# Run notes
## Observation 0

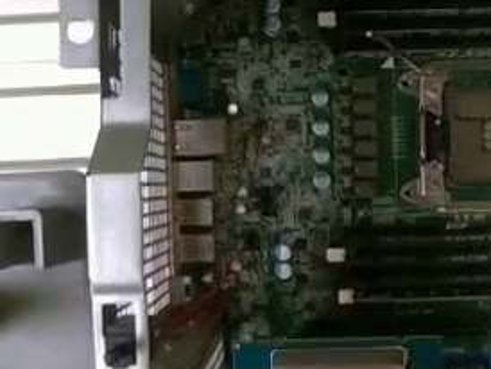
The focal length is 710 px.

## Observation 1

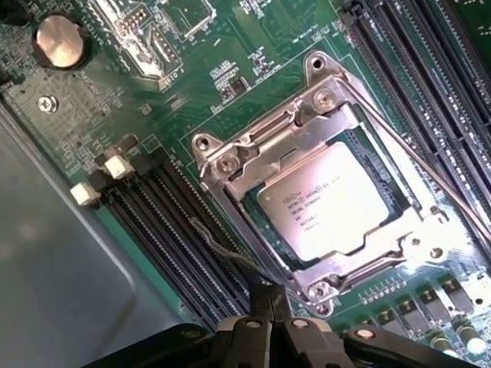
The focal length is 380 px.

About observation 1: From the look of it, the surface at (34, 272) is 14 centimeters from the camera.
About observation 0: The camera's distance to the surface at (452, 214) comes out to 36 centimeters.
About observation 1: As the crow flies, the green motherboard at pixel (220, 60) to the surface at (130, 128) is 5 centimeters.
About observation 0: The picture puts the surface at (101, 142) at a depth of 23 centimeters.
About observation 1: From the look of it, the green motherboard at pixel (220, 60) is 15 centimeters from the camera.
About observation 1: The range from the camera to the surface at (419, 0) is 13 centimeters.
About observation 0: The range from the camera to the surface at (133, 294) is 22 centimeters.
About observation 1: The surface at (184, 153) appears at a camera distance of 16 centimeters.
